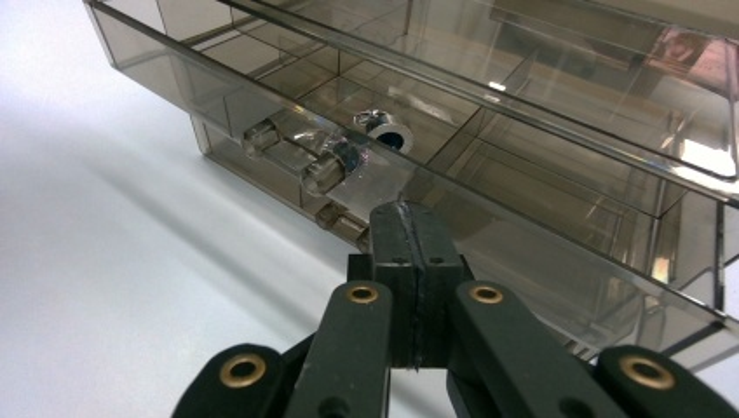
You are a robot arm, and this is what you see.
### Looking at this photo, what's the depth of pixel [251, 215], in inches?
8.3

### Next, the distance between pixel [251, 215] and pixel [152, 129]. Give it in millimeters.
104

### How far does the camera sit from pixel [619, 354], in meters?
0.054

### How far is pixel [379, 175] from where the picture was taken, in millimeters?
106

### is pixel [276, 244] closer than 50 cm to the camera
yes

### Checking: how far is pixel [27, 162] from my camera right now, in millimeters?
220

